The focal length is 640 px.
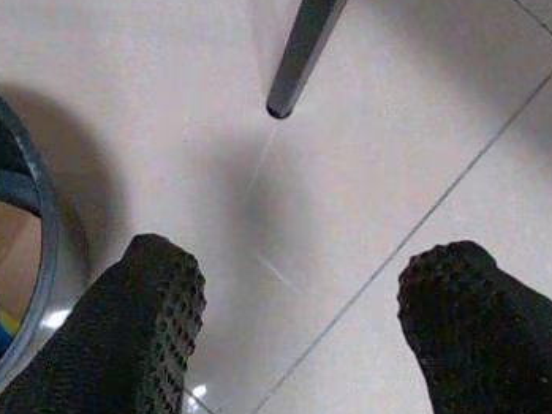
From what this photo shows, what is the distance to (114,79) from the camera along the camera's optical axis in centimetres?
64.6

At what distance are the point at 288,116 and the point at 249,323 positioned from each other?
21.1 centimetres

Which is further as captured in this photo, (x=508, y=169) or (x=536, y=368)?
(x=508, y=169)

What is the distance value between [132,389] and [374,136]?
609 millimetres

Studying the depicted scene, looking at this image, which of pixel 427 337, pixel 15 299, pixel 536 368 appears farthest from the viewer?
pixel 15 299

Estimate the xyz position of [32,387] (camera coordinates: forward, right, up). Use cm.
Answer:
(6.4, -2.4, -1.8)

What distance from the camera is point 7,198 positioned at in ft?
1.96

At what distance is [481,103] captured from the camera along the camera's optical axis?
2.205 ft

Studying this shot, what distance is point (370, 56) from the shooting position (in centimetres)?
66.8

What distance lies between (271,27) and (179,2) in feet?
0.32

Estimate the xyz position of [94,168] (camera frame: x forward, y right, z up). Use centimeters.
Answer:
(63.2, -18.0, 3.8)

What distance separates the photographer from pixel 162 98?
647 mm

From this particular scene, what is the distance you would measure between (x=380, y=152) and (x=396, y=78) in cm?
8.1

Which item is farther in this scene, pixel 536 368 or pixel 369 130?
pixel 369 130

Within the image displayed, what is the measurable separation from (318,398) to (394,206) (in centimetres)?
20.4

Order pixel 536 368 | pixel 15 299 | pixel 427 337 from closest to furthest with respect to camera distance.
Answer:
pixel 536 368 < pixel 427 337 < pixel 15 299

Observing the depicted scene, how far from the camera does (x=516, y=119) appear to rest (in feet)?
2.21

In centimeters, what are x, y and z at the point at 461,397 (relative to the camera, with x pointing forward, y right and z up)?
(8.3, 2.4, -2.5)

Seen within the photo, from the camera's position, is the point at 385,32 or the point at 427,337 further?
the point at 385,32

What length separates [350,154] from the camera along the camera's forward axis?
25.72 inches

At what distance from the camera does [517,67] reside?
682 millimetres

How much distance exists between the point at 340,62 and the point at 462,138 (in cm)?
14.7

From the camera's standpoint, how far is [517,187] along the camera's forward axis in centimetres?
66.4
